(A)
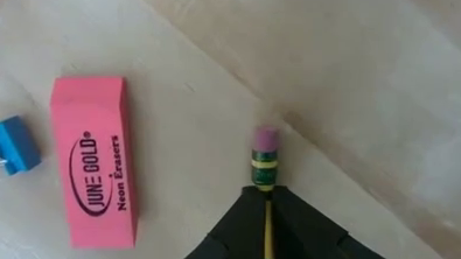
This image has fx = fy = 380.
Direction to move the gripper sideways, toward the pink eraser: left.
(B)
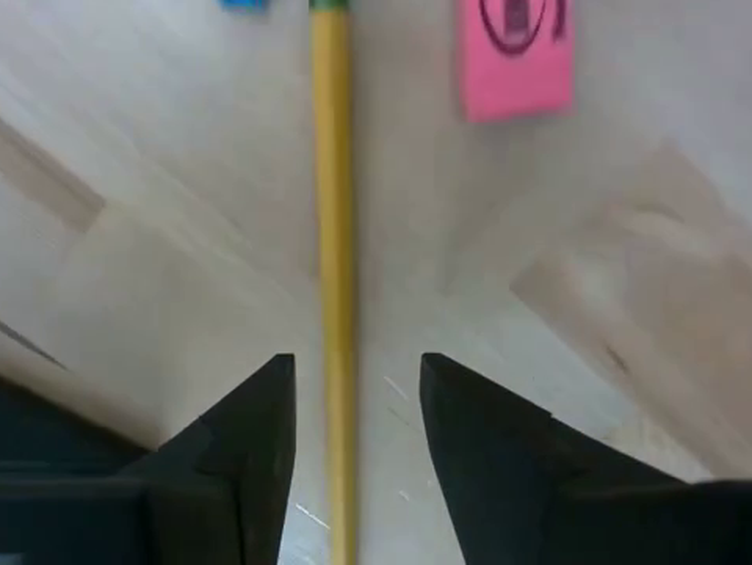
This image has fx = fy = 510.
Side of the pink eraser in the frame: right.
